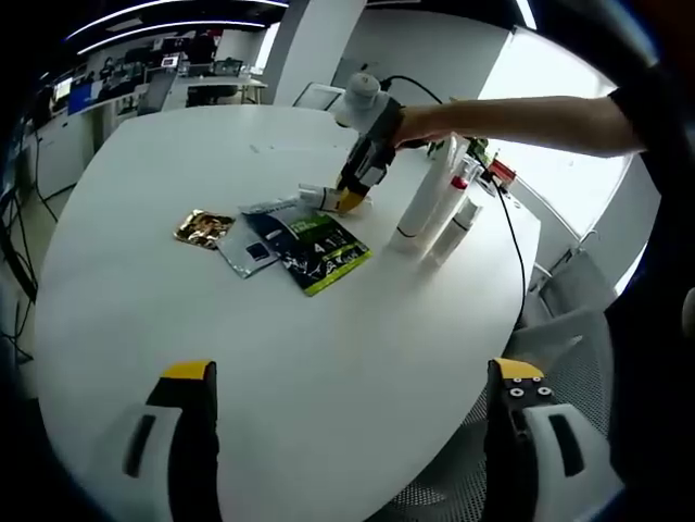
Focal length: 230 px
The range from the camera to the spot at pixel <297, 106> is 39.9 in.
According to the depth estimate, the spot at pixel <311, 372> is 7.0 in from the camera.
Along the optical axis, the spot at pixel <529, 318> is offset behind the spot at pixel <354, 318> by 30.9 in.
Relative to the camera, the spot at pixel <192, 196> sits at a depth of 10.8 in.
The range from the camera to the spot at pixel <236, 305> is 7.7 in.
